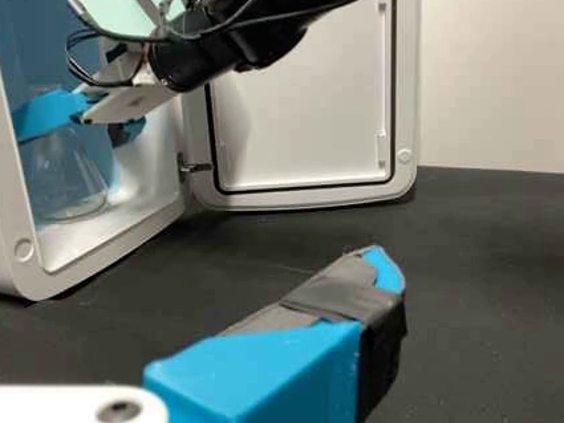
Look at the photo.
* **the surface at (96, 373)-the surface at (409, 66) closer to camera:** the surface at (96, 373)
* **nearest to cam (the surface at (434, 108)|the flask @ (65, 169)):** the flask @ (65, 169)
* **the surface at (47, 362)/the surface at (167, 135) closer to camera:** the surface at (47, 362)
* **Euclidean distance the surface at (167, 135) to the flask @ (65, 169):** 12.2 centimetres
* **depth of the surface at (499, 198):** 70.7 centimetres
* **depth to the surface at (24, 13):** 64.4 centimetres
